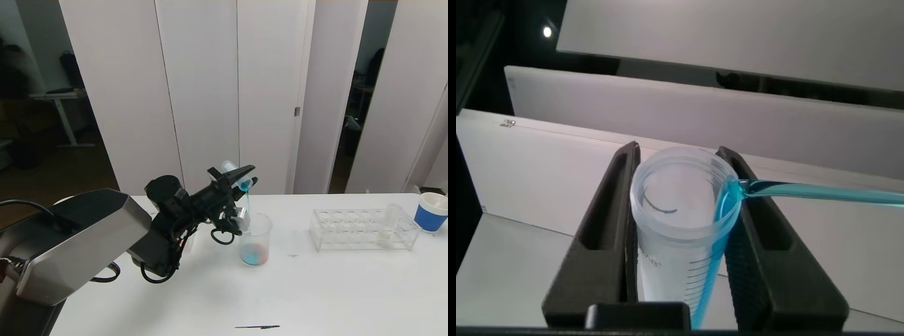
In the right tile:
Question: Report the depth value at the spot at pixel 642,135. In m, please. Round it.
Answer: 1.12

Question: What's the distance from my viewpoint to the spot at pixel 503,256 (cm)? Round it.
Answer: 113

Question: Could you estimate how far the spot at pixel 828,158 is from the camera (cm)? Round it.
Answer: 100

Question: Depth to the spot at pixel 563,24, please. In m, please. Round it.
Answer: 1.52

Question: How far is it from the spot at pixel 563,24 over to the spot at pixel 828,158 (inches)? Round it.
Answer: 55

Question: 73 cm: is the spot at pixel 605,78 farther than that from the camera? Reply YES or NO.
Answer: YES

